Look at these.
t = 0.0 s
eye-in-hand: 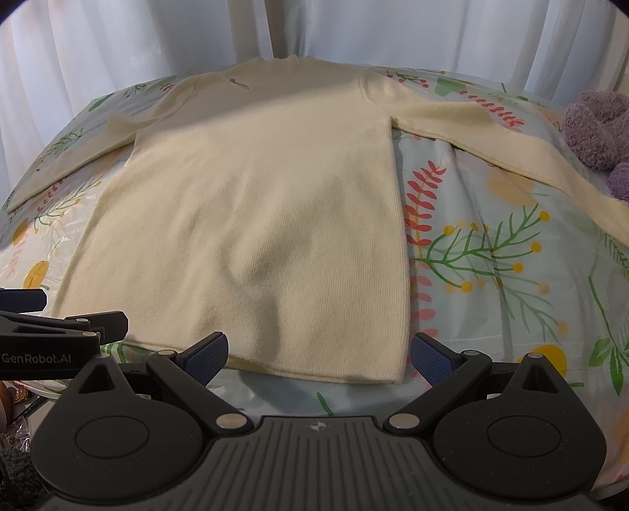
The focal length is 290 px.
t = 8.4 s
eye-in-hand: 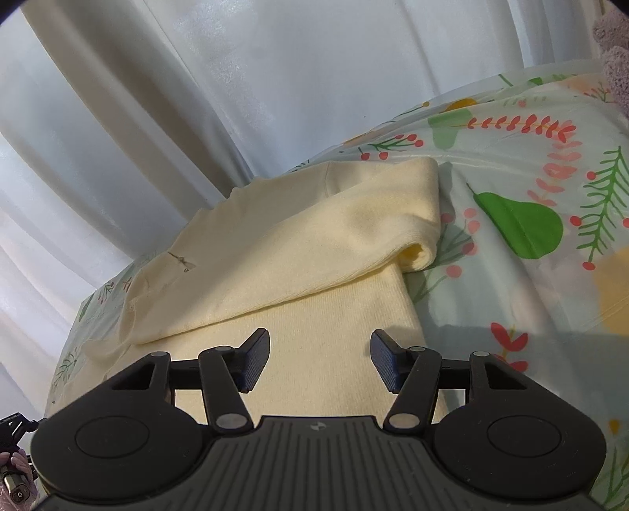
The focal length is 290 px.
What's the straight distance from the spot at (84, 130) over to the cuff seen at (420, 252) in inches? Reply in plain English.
Measured in 3D, the distance from the spot at (84, 130) to the cuff seen at (420, 252) is 20.2 in.
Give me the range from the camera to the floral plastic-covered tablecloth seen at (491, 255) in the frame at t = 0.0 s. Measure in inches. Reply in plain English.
As far as I can tell, the floral plastic-covered tablecloth seen at (491, 255) in the frame at t = 0.0 s is 9.7 in from the camera.
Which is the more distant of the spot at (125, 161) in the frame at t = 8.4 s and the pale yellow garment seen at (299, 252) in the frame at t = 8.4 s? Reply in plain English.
Of the spot at (125, 161) in the frame at t = 8.4 s and the pale yellow garment seen at (299, 252) in the frame at t = 8.4 s, the camera is farther from the spot at (125, 161) in the frame at t = 8.4 s.
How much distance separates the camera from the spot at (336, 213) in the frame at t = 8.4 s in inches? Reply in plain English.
From the lens, the spot at (336, 213) in the frame at t = 8.4 s is about 10.9 in away.
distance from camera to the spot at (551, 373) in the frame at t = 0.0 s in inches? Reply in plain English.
The depth of the spot at (551, 373) in the frame at t = 0.0 s is 2.5 in.
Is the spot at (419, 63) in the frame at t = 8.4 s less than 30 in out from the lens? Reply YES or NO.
YES
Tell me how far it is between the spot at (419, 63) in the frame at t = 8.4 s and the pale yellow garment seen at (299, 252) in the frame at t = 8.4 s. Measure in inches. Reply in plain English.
Taking depth into account, the spot at (419, 63) in the frame at t = 8.4 s and the pale yellow garment seen at (299, 252) in the frame at t = 8.4 s are 13.5 in apart.
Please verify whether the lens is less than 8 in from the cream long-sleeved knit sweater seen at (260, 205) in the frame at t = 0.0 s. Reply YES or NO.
NO
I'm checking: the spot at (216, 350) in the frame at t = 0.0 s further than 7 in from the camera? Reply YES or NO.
NO
